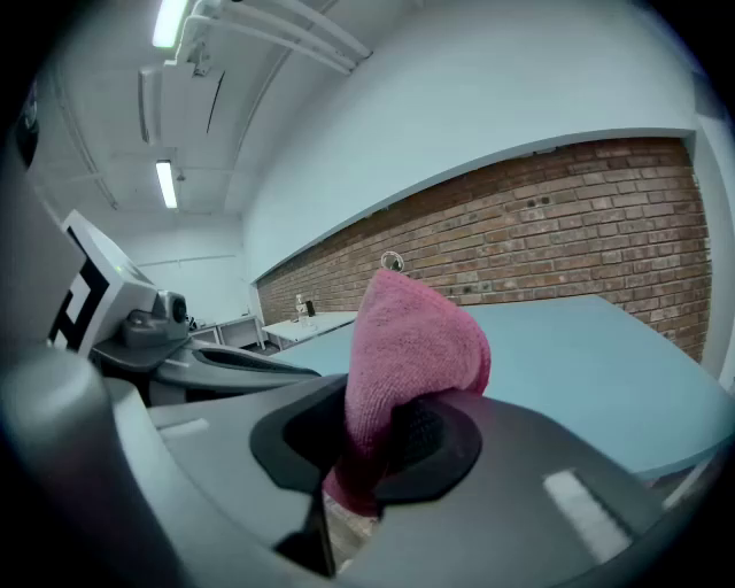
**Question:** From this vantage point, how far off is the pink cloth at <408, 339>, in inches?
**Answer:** ~3.4 in

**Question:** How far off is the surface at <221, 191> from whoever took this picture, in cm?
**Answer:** ~237.4 cm

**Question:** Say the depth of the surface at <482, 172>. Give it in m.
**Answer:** ~0.656 m

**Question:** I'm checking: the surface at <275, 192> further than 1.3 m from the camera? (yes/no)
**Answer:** Yes

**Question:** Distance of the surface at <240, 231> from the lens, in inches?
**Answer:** ~125.1 in

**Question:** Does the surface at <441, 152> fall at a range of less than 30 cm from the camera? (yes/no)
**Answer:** No

